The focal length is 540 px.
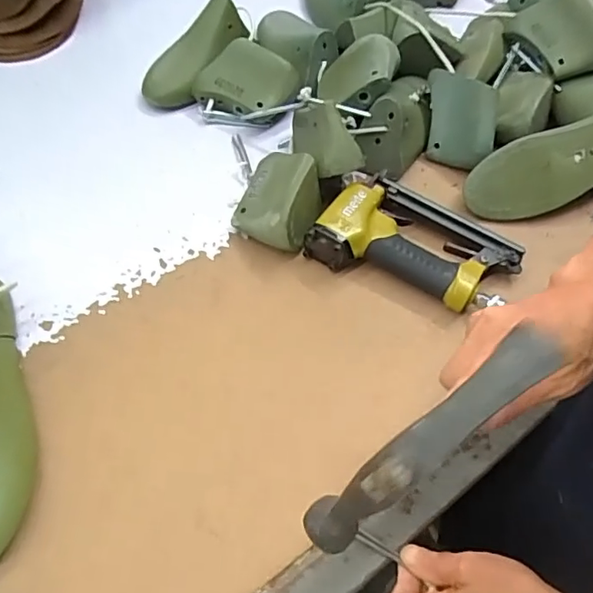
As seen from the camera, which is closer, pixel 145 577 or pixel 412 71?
pixel 145 577

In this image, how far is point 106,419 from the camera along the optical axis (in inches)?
17.79

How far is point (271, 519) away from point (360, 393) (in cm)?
13.0

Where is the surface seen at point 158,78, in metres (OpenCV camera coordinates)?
(-0.170, -0.268, 0.661)

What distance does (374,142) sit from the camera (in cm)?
61.6

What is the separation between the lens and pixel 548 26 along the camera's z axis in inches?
25.78

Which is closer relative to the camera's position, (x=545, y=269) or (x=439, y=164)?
(x=545, y=269)

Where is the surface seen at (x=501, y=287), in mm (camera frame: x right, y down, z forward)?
(214, -9, 565)

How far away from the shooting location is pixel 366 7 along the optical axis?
2.357ft

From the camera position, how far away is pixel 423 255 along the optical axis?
534 millimetres

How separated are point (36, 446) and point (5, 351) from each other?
0.091 meters

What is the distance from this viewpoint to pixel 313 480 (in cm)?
43.9

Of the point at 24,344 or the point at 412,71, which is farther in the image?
the point at 412,71

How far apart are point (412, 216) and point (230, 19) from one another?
0.356 metres

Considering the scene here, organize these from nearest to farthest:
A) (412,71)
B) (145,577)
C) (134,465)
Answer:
(145,577), (134,465), (412,71)

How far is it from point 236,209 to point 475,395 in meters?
0.403

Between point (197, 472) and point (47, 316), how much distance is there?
0.677ft

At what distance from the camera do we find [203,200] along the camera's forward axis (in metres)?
0.597

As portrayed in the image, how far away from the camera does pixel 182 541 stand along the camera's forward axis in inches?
16.27

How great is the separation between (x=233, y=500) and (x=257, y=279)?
0.718ft

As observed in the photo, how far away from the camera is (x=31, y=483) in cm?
41.1

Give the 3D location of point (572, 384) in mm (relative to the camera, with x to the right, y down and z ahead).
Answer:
(161, 52, 316)

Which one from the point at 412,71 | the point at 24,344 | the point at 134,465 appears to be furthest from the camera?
the point at 412,71
